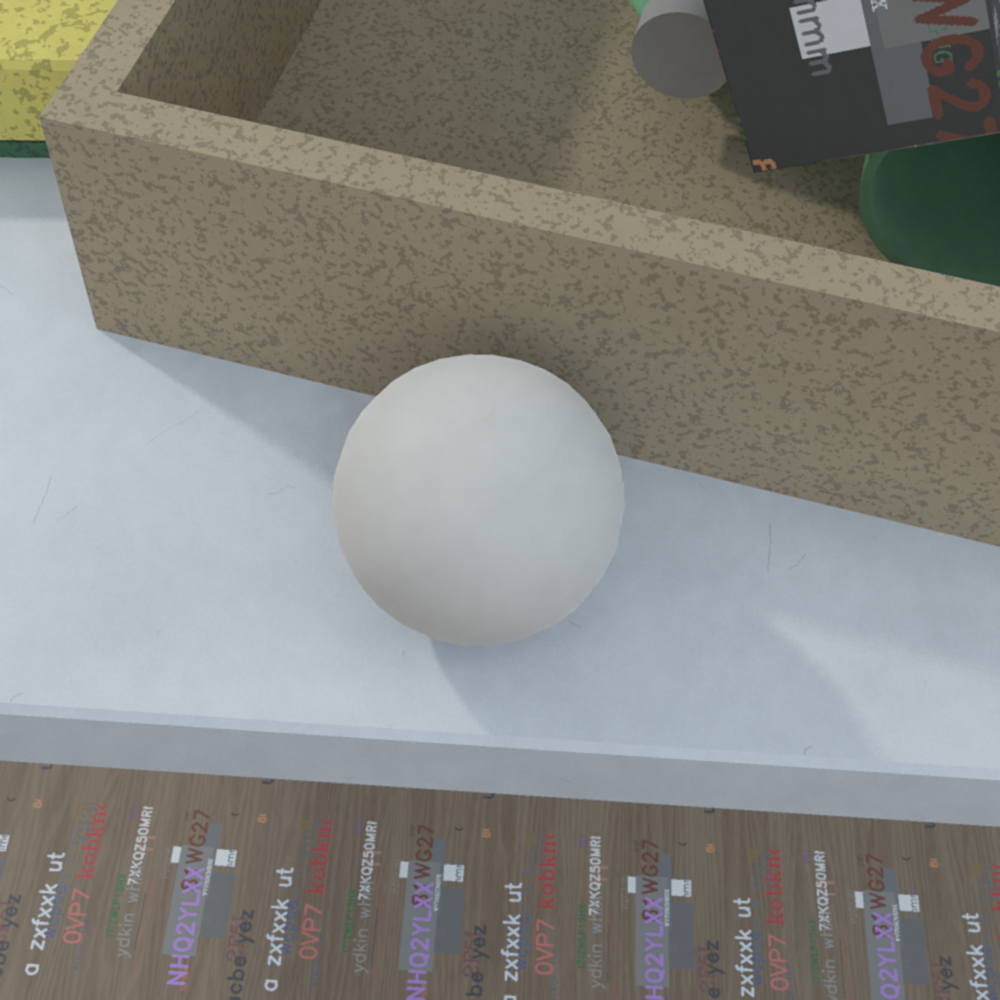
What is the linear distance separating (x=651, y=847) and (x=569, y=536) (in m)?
0.777

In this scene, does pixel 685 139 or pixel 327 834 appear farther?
pixel 327 834

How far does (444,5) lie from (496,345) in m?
0.174

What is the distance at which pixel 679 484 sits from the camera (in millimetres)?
394

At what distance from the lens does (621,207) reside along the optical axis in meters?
0.345

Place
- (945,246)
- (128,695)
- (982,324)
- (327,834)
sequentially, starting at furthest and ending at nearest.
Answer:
(327,834)
(945,246)
(128,695)
(982,324)

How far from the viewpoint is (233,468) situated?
39.1 cm

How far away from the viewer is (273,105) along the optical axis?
0.466m

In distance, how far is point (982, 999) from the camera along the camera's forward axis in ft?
3.298

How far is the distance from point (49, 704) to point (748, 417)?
180mm

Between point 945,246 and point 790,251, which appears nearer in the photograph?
point 790,251

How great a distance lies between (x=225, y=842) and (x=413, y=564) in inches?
30.66

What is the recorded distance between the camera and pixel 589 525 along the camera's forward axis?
12.81 inches

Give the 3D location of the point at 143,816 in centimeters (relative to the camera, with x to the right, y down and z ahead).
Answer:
(-24.8, 22.1, 105.5)

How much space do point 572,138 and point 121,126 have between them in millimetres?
157

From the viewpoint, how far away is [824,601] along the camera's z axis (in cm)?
37.5

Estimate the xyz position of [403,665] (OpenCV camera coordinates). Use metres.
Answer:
(-0.023, 0.039, 0.360)

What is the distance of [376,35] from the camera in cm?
48.7

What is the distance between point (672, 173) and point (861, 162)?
59mm

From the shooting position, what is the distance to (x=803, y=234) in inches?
17.45

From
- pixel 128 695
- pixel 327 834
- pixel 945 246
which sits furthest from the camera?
pixel 327 834

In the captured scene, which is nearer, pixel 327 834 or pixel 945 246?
pixel 945 246

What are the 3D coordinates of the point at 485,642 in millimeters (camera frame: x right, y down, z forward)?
(-3, 32, 338)
